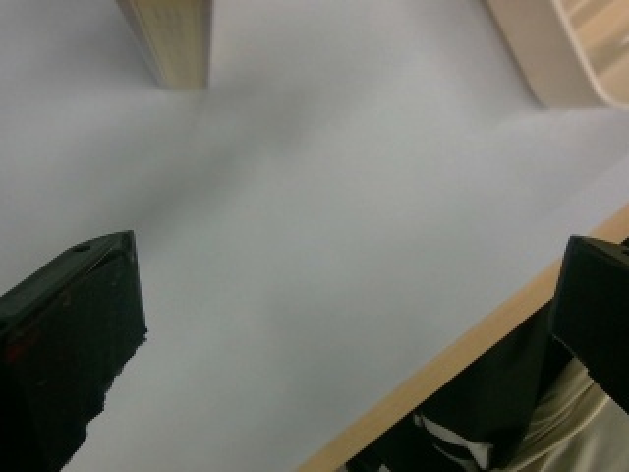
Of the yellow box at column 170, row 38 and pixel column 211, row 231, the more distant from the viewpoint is pixel column 211, row 231.
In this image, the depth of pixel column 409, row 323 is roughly 25 cm.
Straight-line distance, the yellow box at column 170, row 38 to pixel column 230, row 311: 14 cm.
